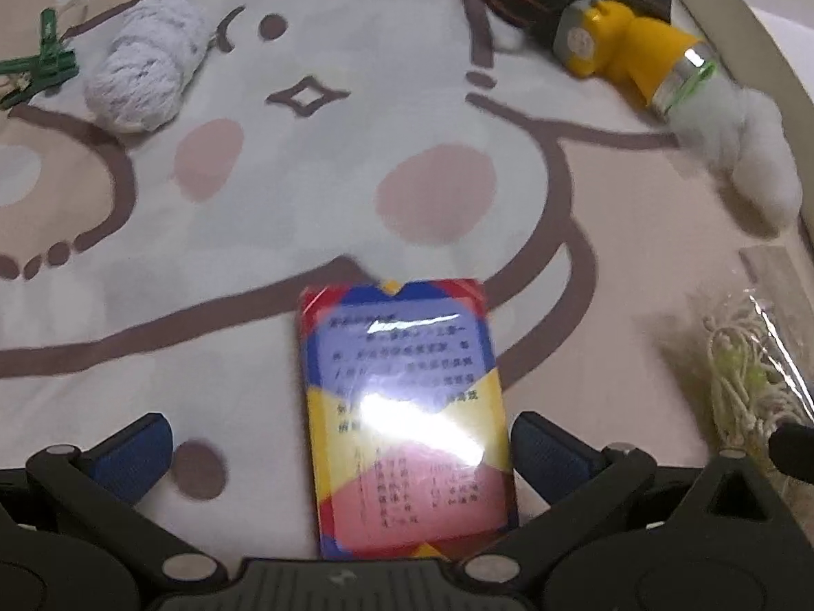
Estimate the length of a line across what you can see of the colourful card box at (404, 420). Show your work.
True size ≈ 5.7 cm
Endpoints: (309, 430), (504, 411)
Apparent size = √((504 - 309)² + (430 - 411)²) = 196 px
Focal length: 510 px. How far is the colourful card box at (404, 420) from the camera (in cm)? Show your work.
Depth = focal length · true size / apparent size = 510 · 5.7 / 196 = 14.8 cm
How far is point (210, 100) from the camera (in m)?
0.218
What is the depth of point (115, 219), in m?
0.192
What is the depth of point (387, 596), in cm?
5.6
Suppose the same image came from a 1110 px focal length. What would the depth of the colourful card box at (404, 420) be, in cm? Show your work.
Depth = focal length · true size / apparent size = 1110 · 5.7 / 196 = 32.3 cm
